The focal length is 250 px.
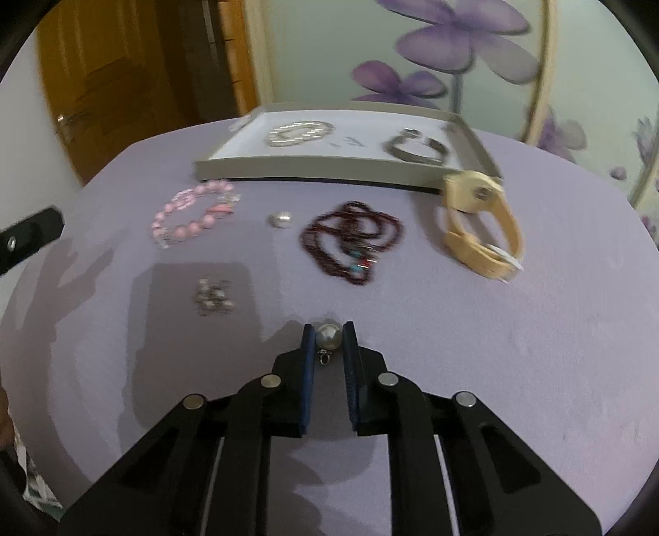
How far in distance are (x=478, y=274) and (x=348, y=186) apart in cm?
12.7

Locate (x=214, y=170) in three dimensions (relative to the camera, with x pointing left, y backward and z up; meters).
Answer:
(0.113, -0.221, 0.097)

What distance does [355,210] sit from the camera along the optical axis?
0.189 meters

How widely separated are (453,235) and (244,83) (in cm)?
296.7

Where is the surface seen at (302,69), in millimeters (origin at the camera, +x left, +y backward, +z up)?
(73, -542, 549)

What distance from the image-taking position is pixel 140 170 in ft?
0.981

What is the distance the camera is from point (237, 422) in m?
0.056

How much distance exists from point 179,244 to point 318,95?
2.103 feet

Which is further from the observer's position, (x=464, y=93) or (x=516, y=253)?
(x=464, y=93)

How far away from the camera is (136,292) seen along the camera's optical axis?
0.153m

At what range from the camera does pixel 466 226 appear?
0.572ft

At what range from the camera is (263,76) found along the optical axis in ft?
1.822

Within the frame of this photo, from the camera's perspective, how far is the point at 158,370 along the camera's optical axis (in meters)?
0.117

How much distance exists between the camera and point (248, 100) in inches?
91.00

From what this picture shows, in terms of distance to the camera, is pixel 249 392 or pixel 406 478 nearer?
pixel 406 478

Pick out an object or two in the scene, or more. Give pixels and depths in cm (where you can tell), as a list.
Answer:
- small silver bead [281, 219]: 17.8 cm
- cream strap bracelet [480, 222]
- pink bead bracelet [194, 214]
- silver cuff [415, 149]: 25.5 cm
- pearl bracelet [299, 133]
- grey tray [312, 166]: 20.3 cm

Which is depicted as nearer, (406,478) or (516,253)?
(406,478)

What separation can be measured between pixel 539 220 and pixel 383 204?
16.0 centimetres
